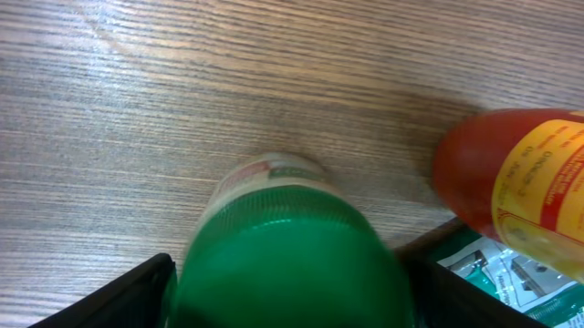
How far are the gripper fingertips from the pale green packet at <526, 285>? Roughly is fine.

15 cm, roughly.

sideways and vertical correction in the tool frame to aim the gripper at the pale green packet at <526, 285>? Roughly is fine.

Move the gripper 13 cm right and 6 cm down.

